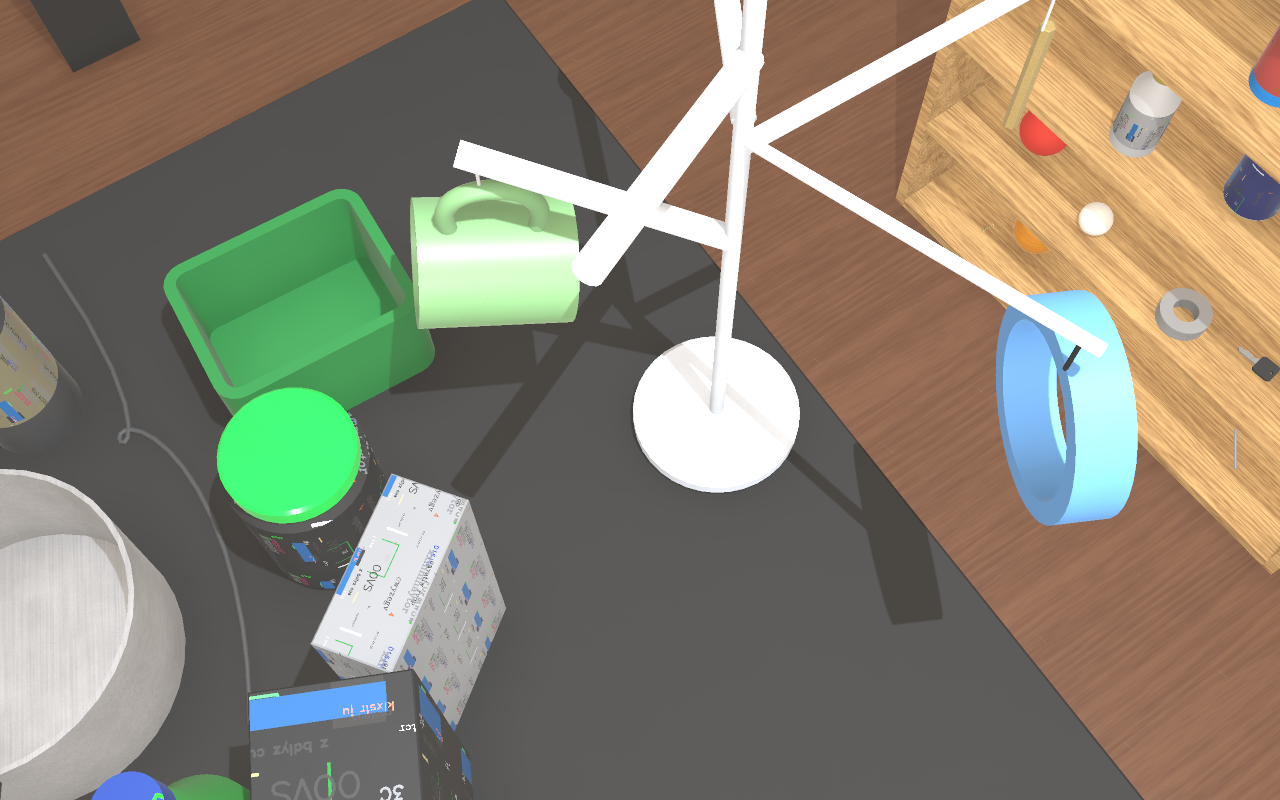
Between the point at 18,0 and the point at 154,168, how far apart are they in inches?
59.60

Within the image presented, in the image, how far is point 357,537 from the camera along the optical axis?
2.511 feet

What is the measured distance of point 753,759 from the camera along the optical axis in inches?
30.46

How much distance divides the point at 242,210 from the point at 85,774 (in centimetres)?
38.3

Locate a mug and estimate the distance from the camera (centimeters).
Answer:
[493, 257], 69.8 centimeters

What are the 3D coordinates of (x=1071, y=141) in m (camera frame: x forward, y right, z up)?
(1.615, 0.507, 0.304)

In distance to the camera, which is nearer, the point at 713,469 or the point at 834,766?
the point at 834,766

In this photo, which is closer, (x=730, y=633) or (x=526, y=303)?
(x=526, y=303)

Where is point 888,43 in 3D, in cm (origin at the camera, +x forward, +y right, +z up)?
(216.1, 39.1, 56.1)

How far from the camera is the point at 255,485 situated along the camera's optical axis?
71.5 centimetres

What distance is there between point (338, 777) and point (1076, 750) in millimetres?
424

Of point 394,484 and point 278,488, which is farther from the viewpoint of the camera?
point 278,488

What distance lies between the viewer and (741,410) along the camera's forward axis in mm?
850

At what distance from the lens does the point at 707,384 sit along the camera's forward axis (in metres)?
0.858

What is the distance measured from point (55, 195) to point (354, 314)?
137.5 cm

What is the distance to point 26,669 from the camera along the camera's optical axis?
2.611 feet

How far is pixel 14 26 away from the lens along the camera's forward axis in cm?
219.4

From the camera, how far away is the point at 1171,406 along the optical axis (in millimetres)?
1873
